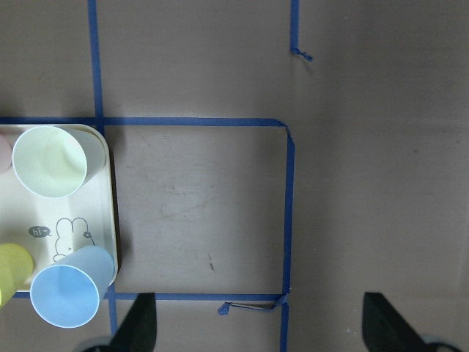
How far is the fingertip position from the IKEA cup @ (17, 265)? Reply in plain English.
Measured from the fingertips, the IKEA cup @ (17, 265) is 0.39 metres away.
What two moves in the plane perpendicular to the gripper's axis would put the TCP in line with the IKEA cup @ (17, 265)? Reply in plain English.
In the gripper's frame, pointing the fingers straight at the IKEA cup @ (17, 265) calls for a shift of 0.29 metres to the left and 0.08 metres down.
